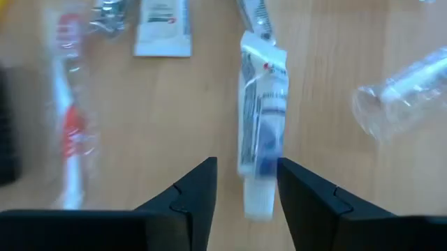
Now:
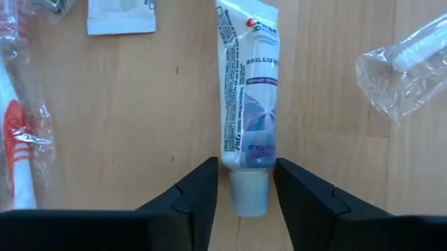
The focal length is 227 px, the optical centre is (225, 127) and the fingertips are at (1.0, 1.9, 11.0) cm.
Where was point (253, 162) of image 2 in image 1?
[265, 173]
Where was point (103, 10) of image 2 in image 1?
[150, 36]
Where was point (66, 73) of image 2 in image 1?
[114, 86]
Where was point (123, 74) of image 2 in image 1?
[162, 89]
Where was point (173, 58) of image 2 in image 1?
[204, 81]
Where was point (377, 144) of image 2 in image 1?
[365, 159]
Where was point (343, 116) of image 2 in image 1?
[338, 137]
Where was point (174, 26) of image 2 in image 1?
[205, 55]
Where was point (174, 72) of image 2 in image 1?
[204, 92]
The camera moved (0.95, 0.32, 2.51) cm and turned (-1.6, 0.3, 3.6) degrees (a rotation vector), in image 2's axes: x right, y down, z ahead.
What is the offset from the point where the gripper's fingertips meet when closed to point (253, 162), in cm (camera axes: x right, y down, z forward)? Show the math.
Match in image 1: (265, 173)
Lens distortion: small
With the camera's turn undone = (265, 173) rotated by (1.6, -0.3, -3.6) degrees = (266, 164)
Shift in x = 266 - 253 = 13 px
Pixels from centre = 266 - 225 = 41 px
Depth = (focal length * move right - pixels from centre * move ahead) / shift = (227 * 0.95 - 41 * 2.51) / 13 = (215.65 - 102.91) / 13 = 112.74 / 13 = 8.7 cm
Right of the camera = (x - centre x) * depth / focal length = (253 - 225) * 8.7 / 227 = 1.1 cm
Down from the camera = (y - centre y) * depth / focal length = (162 - 127) * 8.7 / 227 = 1.3 cm
Offset = (right, down, depth) - fingertips = (1.1, 1.3, 8.7) - (1.0, 1.9, 11.0) = (0.1, -0.6, -2.3) cm
Between the fingers? maybe
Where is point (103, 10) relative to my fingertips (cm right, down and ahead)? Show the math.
Match in image 1: (150, 36)
Lens distortion: small
With the camera's turn undone = (150, 36) rotated by (1.6, -0.3, -3.6) degrees = (142, 33)
Shift in x = 142 - 103 = 39 px
Pixels from centre = 142 - 225 = -83 px
Depth = (focal length * move right - pixels from centre * move ahead) / shift = (227 * 0.95 - (-83) * 2.51) / 39 = (215.65 - (-208.33)) / 39 = 423.98 / 39 = 10.9 cm
Right of the camera = (x - centre x) * depth / focal length = (103 - 225) * 10.9 / 227 = -5.9 cm
Down from the camera = (y - centre y) * depth / focal length = (10 - 127) * 10.9 / 227 = -5.6 cm
Offset = (right, down, depth) - fingertips = (-5.9, -5.6, 10.9) - (1.0, 1.9, 11.0) = (-6.9, -7.5, -0.1) cm
Between the fingers? no
